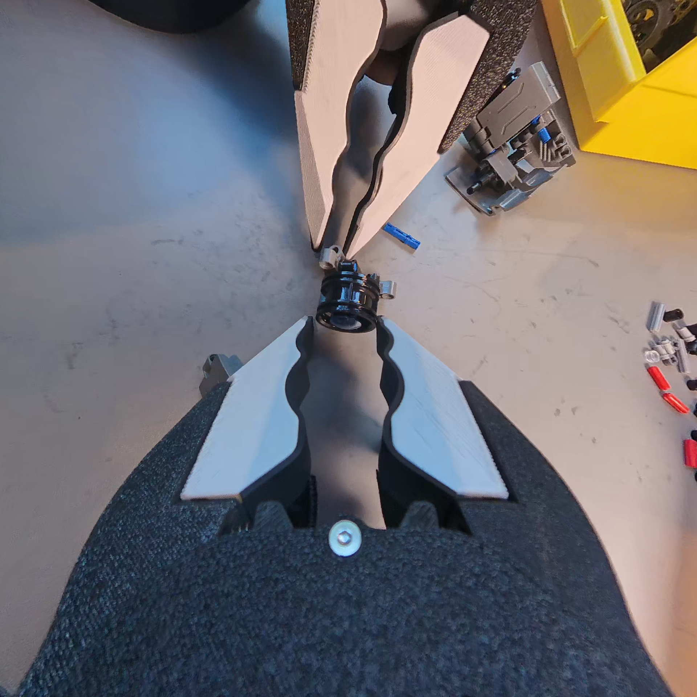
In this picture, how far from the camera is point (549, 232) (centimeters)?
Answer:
20.7
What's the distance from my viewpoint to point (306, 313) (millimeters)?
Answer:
159
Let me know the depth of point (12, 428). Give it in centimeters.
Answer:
12.2
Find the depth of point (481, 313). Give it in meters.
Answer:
0.181
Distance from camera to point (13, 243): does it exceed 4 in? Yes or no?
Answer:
yes
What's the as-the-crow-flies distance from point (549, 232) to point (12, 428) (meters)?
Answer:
0.317
